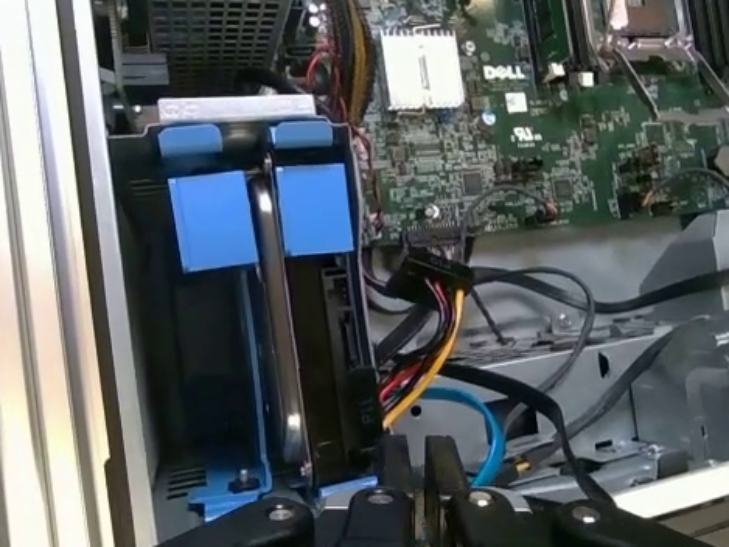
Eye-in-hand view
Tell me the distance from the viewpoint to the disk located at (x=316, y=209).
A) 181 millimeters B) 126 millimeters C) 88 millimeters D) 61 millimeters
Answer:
A)
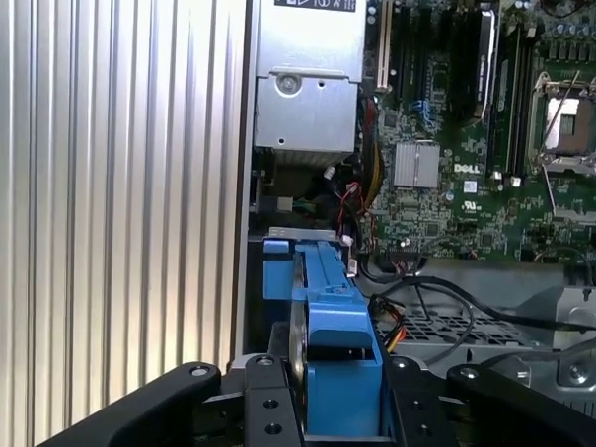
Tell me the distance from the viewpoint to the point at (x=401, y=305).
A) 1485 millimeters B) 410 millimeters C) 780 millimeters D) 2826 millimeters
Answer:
B)
